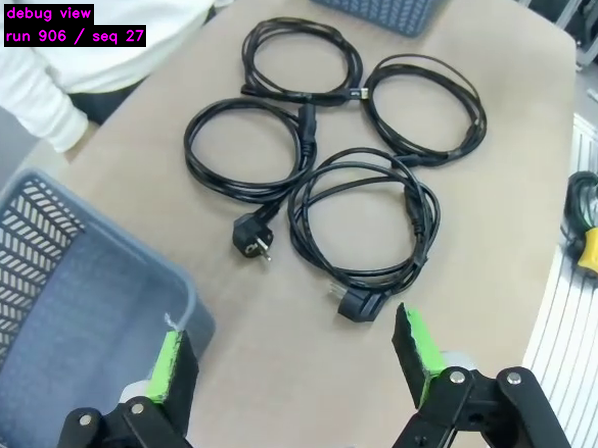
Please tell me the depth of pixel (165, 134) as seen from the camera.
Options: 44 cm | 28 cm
44 cm

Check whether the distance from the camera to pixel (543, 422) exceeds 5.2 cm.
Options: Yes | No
Yes

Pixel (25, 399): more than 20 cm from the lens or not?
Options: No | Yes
Yes

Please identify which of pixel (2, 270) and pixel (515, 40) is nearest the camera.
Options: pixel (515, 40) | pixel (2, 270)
pixel (2, 270)

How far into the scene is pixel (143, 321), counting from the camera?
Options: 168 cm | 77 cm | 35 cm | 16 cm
35 cm

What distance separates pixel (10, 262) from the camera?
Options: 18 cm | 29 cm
29 cm

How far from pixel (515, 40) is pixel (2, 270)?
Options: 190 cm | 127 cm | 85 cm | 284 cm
85 cm

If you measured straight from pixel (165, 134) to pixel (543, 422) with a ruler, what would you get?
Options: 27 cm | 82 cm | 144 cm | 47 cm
47 cm

